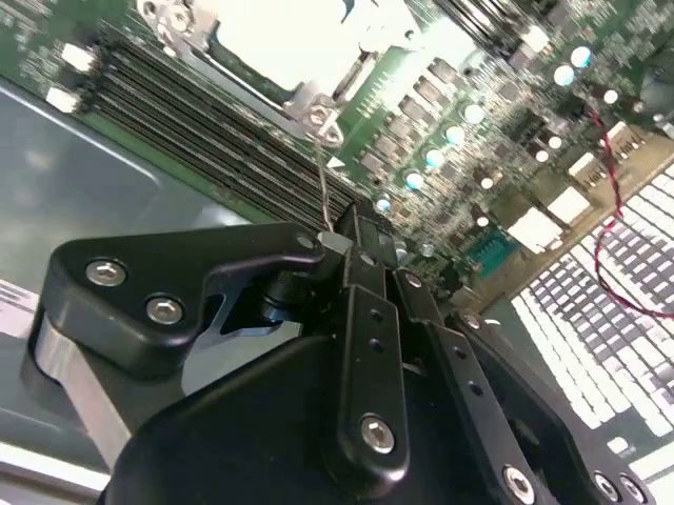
Depth of the surface at (378, 381) from the viewer (m)? Digits only. Answer: 0.075
Who's closer to the camera, the surface at (248, 125) or the surface at (508, 54)? Answer: surface at (508, 54)
In this picture, how far from the camera is the surface at (151, 255) (m)? Digits only. Answer: 0.082
Depth reading at the surface at (597, 204) (m)? Digits only. Answer: 0.198
Distance of the silvery-white cpu at pixel (285, 36) from the lens (m)? Digits only. Answer: 0.174
If I'm looking through this camera, how far away is the surface at (544, 288) (m)? Digits only. Answer: 0.202
how far away is the surface at (342, 54) from the camera in this shot
Use m. Digits only. Answer: 0.180
Could you tell me how far apart the silvery-white cpu at pixel (285, 36) and the surface at (544, 288) really are (m)? Digits only. Answer: 0.166
